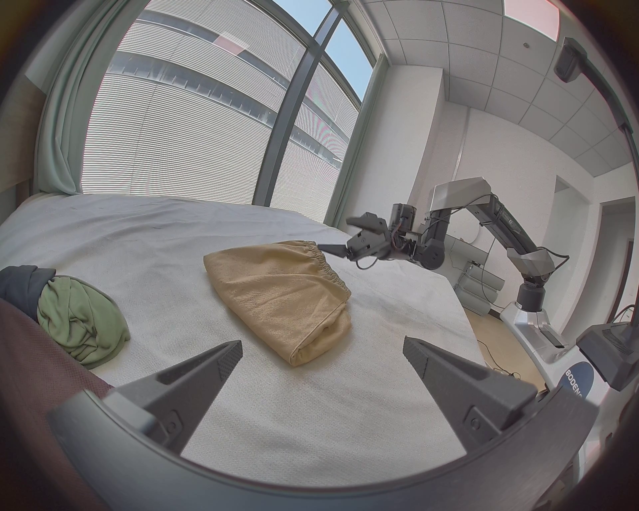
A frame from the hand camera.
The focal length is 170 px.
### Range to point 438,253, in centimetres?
32.3

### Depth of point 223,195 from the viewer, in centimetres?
118.6

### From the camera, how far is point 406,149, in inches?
67.2

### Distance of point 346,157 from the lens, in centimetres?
187.8

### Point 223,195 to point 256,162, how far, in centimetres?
39.2

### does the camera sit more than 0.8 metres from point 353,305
no

